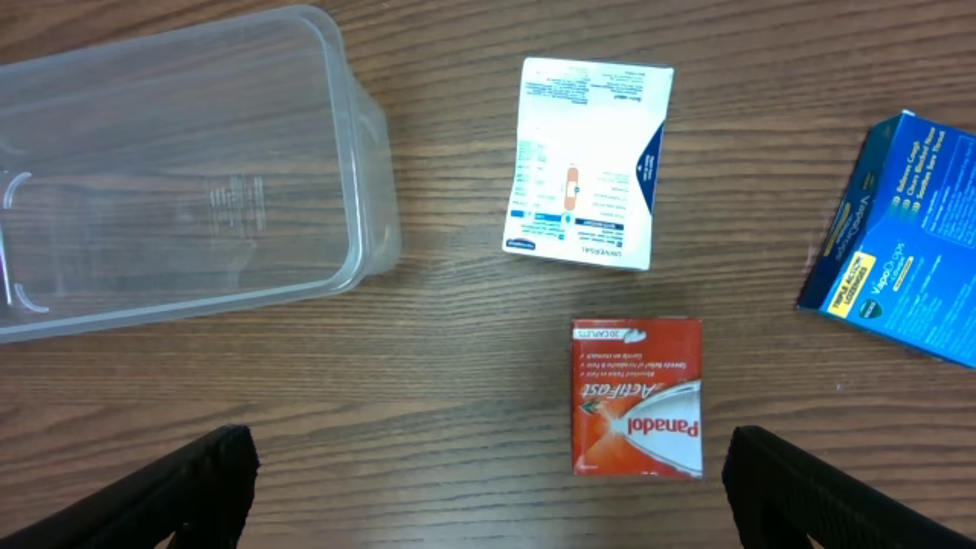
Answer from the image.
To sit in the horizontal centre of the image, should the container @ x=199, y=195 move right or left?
Right.
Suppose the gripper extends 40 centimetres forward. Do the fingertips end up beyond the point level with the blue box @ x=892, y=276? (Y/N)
Y.
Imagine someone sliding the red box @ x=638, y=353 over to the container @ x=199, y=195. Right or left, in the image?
Left.
